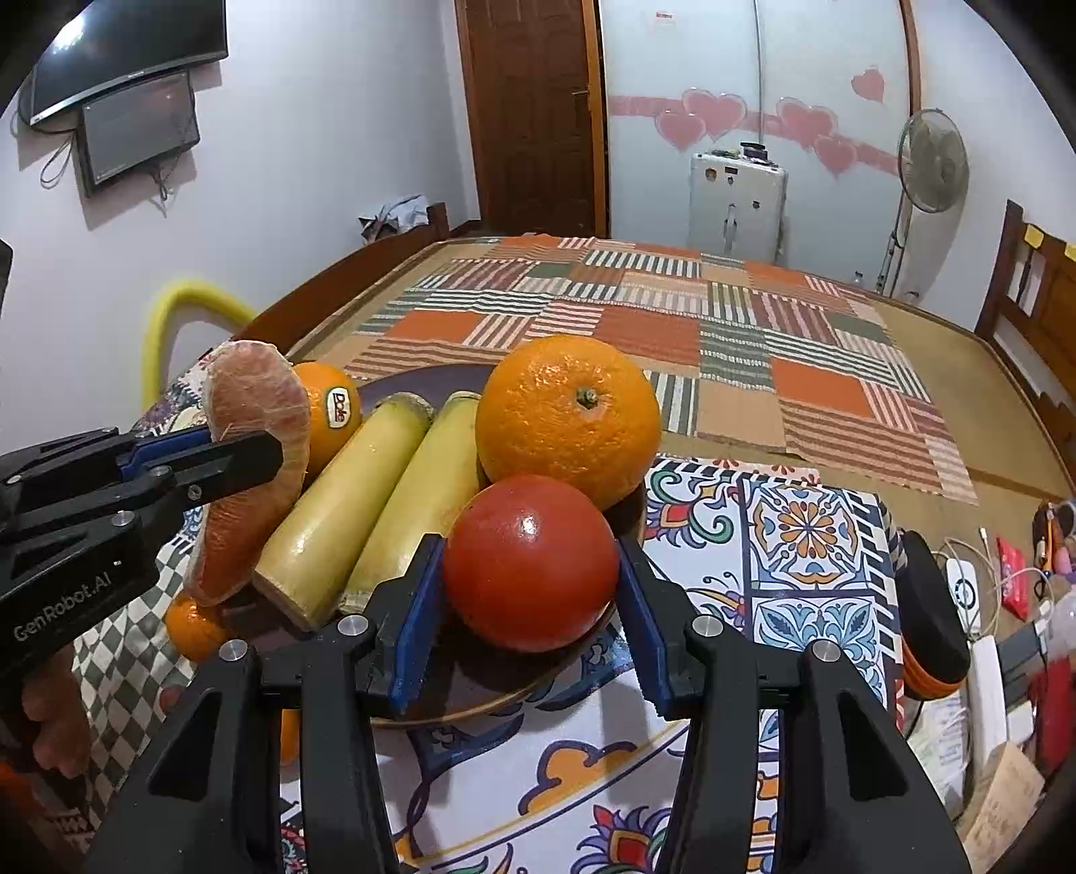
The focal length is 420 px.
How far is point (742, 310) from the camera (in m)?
0.722
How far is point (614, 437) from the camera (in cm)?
12.7
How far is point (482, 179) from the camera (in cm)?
230.6
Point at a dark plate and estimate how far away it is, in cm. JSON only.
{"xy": [484, 706], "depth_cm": 10.3}
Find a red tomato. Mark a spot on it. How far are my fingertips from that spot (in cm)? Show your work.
Where the fingertips would meet: pixel (529, 561), depth: about 12.9 cm
Red tomato: pixel (532, 561), depth: about 9.2 cm
Ahead = object depth - fingertip depth = 9.2 - 12.9 = -3.7 cm
Right of the fingertips: about 0.0 cm
Down from the fingertips: about -1.0 cm
Total distance = sqrt(ahead^2 + right^2 + down^2) = sqrt((-3.7)^2 + 0.0^2 + (-1.0)^2) = 3.8 cm
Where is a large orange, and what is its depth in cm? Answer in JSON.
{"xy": [568, 421], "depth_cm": 12.7}
